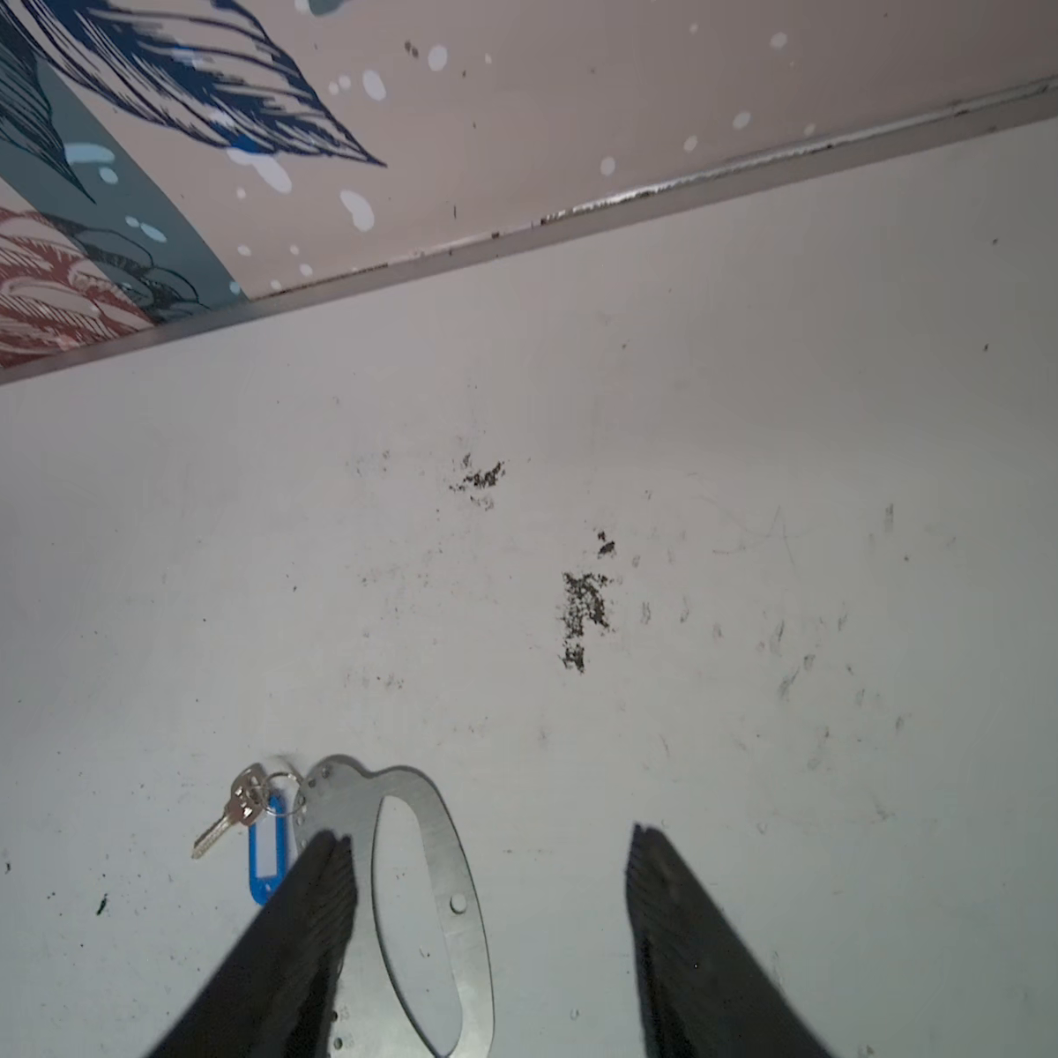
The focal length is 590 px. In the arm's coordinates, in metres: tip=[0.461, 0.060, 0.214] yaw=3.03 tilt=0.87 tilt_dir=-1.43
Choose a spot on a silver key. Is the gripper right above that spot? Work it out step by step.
Silver key: pixel (248, 799)
Spot straight below the gripper: (613, 802)
Offset right in the picture ~ -0.194 m
Offset up in the picture ~ -0.002 m
Picture right, in the arm's axes = (cos(yaw), sin(yaw)) = (cos(3.03), sin(3.03)) = (-0.994, 0.111)
Picture up, in the arm's axes = (-sin(yaw), cos(yaw)) = (-0.111, -0.994)
Move = offset right * picture right + offset up * picture up = -0.194 * (-0.994, 0.111) + (-0.002) * (-0.111, -0.994) = (0.193, -0.020) m
Target = tip + move = (0.461, 0.060) + (0.193, -0.020) = (0.654, 0.040) m
Length of the move = sqrt(0.193**2 + (-0.020)**2) = 0.194 m
Lined up (within 0.02 m)? 0.194 >= 0.02, so no
